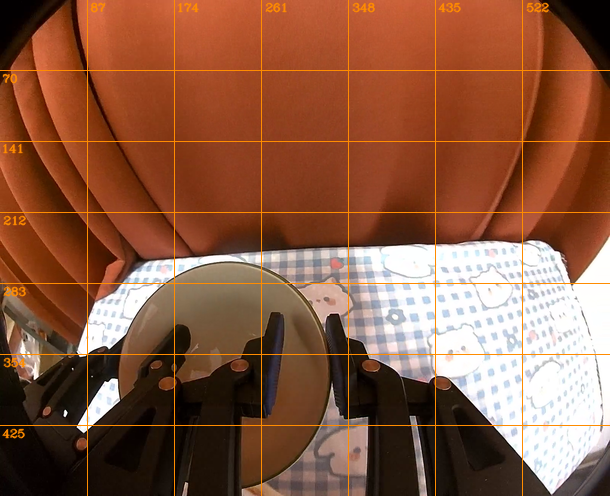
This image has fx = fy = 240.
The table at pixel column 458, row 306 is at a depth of 32.7 cm.
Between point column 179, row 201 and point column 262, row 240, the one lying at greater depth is point column 262, row 240.
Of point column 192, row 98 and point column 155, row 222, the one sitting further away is point column 155, row 222.
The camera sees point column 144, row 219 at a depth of 33.3 cm.
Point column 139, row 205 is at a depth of 31.1 cm.
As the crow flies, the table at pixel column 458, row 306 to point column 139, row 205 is 55.4 cm.
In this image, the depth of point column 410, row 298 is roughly 34.7 cm.
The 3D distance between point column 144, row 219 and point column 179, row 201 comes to 7.9 cm.
